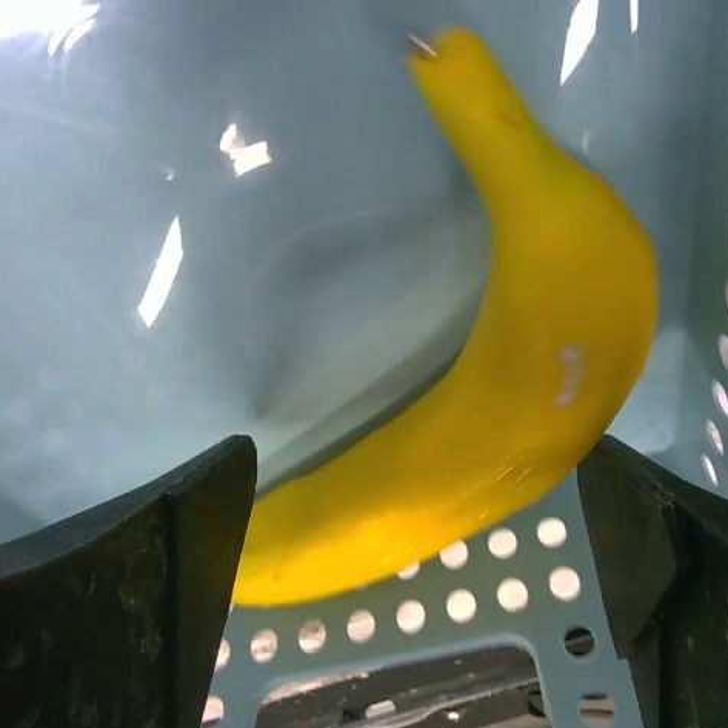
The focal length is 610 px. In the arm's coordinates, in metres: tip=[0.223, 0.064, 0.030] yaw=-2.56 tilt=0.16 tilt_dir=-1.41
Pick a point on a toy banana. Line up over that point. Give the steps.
Toy banana: at (550, 365)
Where the gripper would land: (416, 446)
Error right in the picture ≈ 0.026 m
Error up in the picture ≈ 0.036 m
Picture right, in the arm's axes = (cos(yaw), sin(yaw)) = (cos(-2.56), sin(-2.56)) = (-0.836, -0.549)
Picture up, in the arm's axes = (-sin(yaw), cos(yaw)) = (0.549, -0.836)
Move = error right × picture right + error up × picture up = 0.026 × (-0.836, -0.549) + 0.036 × (0.549, -0.836) = (-0.002, -0.044) m
New position = tip + move = (0.223, 0.064) + (-0.002, -0.044) = (0.221, 0.020) m
Distance to move = √((-0.002)² + (-0.044)²) = 0.044 m
Lined up to begin with (within 0.02 m)? 0.044 ≥ 0.02, so no
